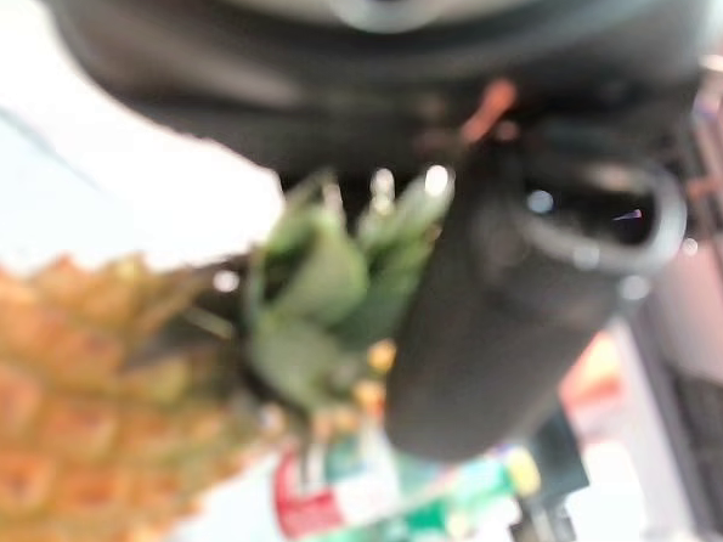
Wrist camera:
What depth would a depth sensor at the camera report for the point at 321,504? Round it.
26 centimetres
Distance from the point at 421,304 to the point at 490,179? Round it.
3 centimetres
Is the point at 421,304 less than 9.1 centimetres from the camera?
Yes
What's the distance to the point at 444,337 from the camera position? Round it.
6 centimetres
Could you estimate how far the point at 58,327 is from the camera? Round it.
10 centimetres
